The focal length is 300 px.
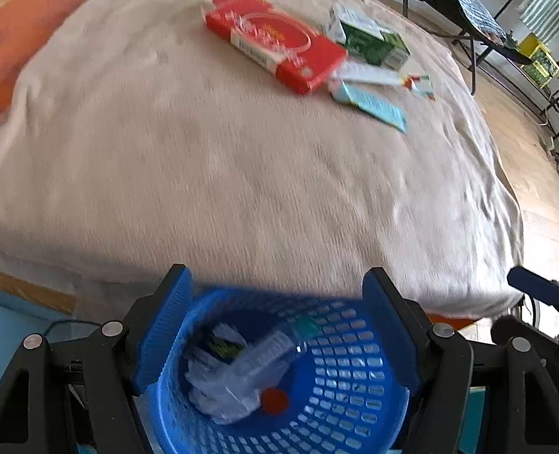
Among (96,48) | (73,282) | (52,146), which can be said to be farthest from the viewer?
(73,282)

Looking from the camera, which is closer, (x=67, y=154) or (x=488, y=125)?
(x=67, y=154)

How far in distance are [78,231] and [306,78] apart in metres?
0.222

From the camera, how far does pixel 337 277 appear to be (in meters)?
0.219

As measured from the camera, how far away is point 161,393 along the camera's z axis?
7.95 inches

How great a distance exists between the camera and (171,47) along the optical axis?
228 millimetres

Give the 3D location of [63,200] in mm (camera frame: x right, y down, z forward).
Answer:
(-148, -14, 162)

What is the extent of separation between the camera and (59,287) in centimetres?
39.1

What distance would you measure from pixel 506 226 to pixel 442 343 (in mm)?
391

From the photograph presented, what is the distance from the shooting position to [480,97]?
125.7 cm

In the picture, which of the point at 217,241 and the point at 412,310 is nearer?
the point at 412,310

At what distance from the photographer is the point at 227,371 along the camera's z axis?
1.256 feet

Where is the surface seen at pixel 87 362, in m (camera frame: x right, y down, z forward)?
(-0.049, 0.037, 0.059)

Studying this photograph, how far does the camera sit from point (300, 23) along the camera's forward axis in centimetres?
25.3

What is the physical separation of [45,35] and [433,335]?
16.02 inches

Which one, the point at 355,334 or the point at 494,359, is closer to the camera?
the point at 494,359

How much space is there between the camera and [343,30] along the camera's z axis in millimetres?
281

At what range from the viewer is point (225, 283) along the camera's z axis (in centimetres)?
19.5

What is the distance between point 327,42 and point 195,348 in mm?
441

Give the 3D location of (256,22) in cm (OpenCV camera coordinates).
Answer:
(-2.2, -20.1, 24.0)

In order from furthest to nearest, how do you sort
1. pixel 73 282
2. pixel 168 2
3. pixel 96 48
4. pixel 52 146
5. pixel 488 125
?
pixel 488 125, pixel 73 282, pixel 168 2, pixel 96 48, pixel 52 146

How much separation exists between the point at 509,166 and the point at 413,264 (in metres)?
1.346

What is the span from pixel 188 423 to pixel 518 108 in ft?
8.460
